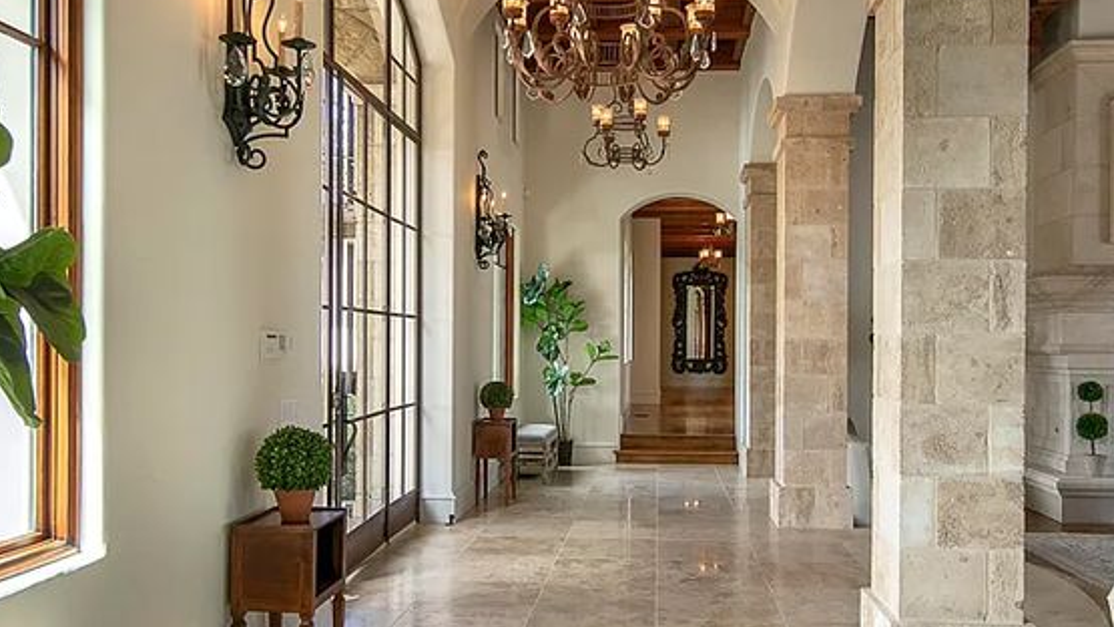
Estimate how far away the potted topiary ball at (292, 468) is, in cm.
418.0
